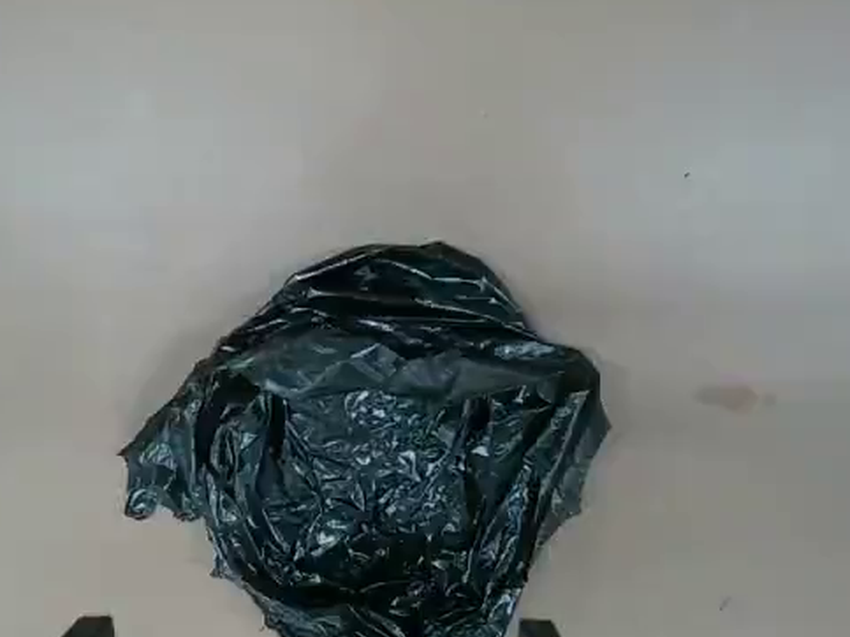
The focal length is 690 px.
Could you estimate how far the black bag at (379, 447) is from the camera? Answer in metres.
0.600
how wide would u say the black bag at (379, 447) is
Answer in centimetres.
32.4
